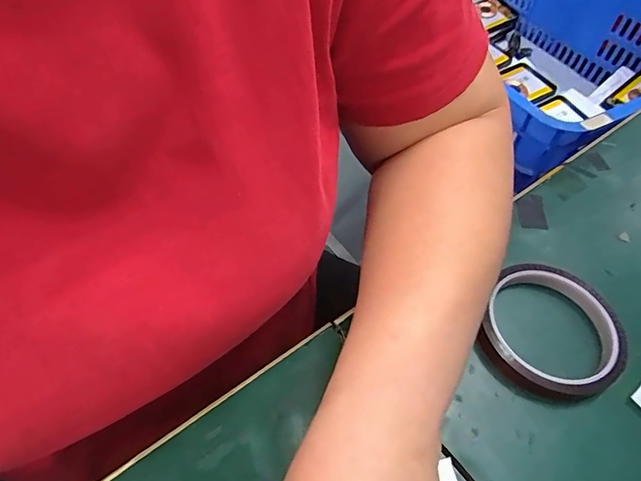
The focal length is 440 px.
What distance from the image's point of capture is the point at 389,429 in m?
0.183

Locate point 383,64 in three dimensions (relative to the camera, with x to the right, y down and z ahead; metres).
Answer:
(0.031, -0.088, 0.223)

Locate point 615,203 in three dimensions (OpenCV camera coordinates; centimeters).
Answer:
(24.8, -3.1, 38.4)

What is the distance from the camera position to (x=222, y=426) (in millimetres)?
264

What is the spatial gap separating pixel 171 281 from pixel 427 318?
0.119 metres

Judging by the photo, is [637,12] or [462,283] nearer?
[462,283]

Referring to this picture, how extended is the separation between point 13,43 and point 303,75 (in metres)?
0.100

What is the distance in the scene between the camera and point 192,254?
0.618 ft

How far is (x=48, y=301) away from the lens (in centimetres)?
16.4

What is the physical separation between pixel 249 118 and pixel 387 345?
11.6 cm

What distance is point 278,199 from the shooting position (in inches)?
7.92

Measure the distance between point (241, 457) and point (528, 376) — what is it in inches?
7.11

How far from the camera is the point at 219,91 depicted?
164 millimetres

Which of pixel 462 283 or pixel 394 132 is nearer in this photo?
pixel 462 283

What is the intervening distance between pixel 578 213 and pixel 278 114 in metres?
0.306

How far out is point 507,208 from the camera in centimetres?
26.8

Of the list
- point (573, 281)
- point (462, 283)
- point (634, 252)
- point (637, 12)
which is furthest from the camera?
point (637, 12)

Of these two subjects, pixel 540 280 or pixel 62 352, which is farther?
pixel 540 280

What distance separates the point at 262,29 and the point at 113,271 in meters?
0.110

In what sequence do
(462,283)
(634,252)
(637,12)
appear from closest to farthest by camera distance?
(462,283), (634,252), (637,12)

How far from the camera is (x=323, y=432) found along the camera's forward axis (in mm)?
190

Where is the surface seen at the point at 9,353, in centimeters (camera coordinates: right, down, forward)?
(-11.6, 4.2, 16.0)

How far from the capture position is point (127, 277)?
0.179 meters
